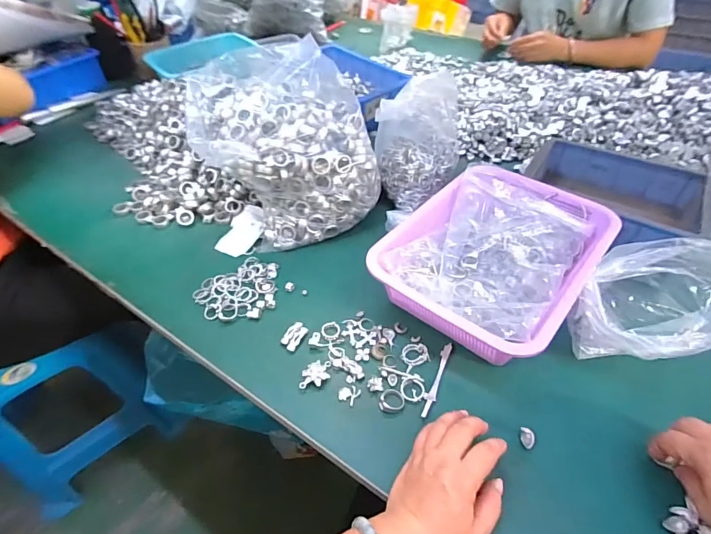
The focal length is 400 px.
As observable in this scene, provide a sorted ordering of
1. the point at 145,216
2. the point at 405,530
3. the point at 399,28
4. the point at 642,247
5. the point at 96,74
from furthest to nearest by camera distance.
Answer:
1. the point at 399,28
2. the point at 96,74
3. the point at 145,216
4. the point at 642,247
5. the point at 405,530

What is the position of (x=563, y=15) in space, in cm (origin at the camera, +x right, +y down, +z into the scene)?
(54.9, -66.3, 106.9)

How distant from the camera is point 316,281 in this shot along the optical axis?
1.868 ft

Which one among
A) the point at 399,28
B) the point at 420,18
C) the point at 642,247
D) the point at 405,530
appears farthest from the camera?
the point at 420,18

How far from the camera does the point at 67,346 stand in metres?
0.810

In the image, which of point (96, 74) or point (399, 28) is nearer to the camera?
point (96, 74)

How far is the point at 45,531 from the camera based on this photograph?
0.968 m

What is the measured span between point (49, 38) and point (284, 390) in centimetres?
101.9

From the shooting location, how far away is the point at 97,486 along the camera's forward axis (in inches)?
39.96

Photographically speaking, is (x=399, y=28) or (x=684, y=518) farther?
(x=399, y=28)

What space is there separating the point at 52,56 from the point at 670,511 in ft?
4.477

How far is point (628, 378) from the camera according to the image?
45.7 cm

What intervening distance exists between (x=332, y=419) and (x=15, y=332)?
63.9cm

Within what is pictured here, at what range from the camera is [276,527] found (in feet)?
3.310

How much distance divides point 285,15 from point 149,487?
1.341m

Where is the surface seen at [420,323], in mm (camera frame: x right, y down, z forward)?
(83, 71, 513)

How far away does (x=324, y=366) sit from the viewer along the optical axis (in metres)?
0.465

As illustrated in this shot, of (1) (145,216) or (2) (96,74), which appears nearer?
(1) (145,216)

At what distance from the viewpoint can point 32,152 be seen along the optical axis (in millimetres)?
825

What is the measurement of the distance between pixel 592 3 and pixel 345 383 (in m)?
1.136

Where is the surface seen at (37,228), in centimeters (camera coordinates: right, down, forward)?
(-52.1, -6.3, 66.2)

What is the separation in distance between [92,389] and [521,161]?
1.247m

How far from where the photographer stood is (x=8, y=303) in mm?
683
